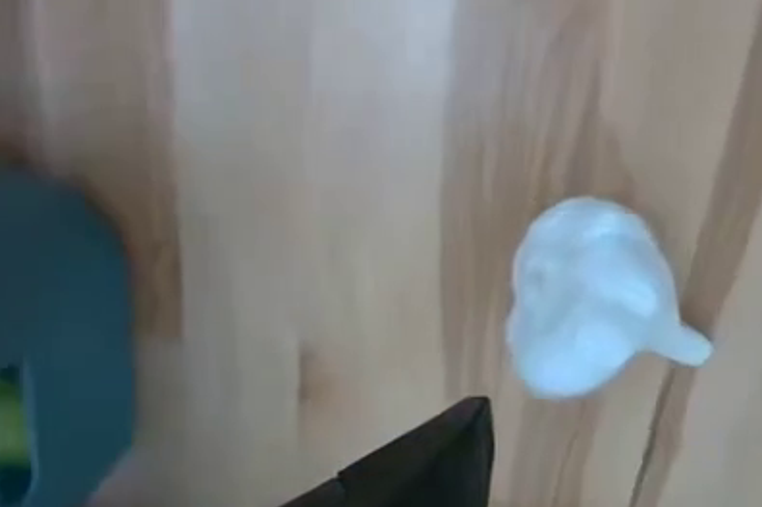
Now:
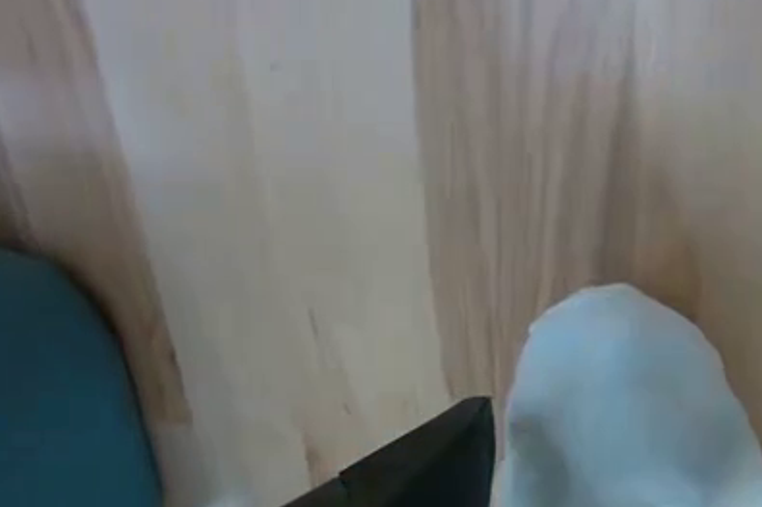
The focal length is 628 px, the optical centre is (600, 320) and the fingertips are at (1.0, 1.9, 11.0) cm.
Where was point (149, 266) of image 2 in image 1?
[176, 191]
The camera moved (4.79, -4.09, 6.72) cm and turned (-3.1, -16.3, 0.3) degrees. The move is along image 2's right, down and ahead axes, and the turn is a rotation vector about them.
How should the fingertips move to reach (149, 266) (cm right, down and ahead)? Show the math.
Match in image 1: (176, 191)
Lens distortion: small
With the camera's turn undone = (176, 191) rotated by (3.1, 16.3, -0.3) degrees = (396, 176)
Shift in x = 396 - 149 = 247 px
Pixels from centre = 396 - 600 = -204 px
Depth = (focal length * move right - pixels from centre * move ahead) / shift = (628 * 4.79 - (-204) * 6.72) / 247 = (3008.12 - (-1370.88)) / 247 = 4379 / 247 = 17.7 cm
Right of the camera ≈ -12.9 cm
Down from the camera ≈ -1.5 cm
From the fingertips = (right, down, depth) - fingertips = (-12.9, -1.5, 17.7) - (1.0, 1.9, 11.0) = (-13.9, -3.4, 6.7) cm
Between the fingers? no
